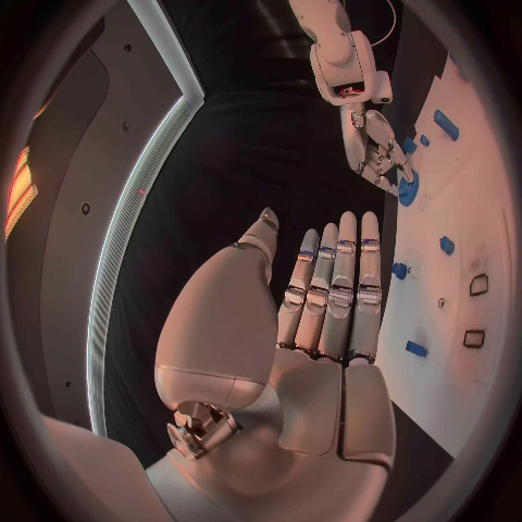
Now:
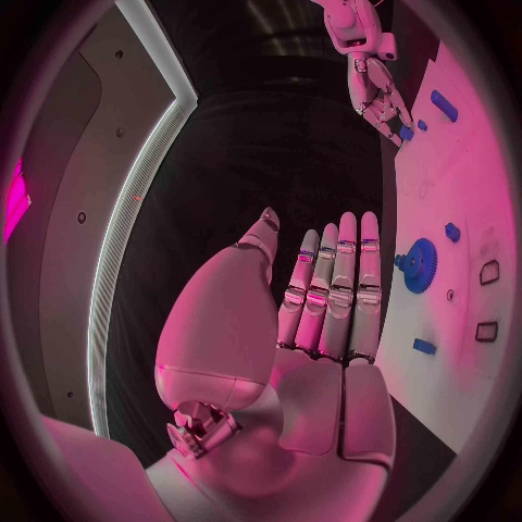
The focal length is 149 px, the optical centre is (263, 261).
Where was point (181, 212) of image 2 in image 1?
[185, 208]
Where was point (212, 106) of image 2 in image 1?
[219, 104]
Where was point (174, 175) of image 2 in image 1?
[179, 171]
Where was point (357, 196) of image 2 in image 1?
[359, 201]
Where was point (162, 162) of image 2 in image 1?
[167, 158]
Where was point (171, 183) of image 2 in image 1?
[176, 179]
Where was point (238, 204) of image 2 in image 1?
[242, 204]
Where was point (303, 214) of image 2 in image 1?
[306, 217]
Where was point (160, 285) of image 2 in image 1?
[162, 279]
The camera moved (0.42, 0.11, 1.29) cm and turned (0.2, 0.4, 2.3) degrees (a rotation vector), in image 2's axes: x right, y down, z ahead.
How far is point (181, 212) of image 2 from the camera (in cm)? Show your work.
Same point in image 1: (185, 208)
Lens distortion: too large to triangulate
Depth by eye ≈ 79.3 cm
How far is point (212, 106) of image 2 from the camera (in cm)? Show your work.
Same point in image 1: (219, 104)
Lens distortion: too large to triangulate
Depth by eye ≈ 106.6 cm
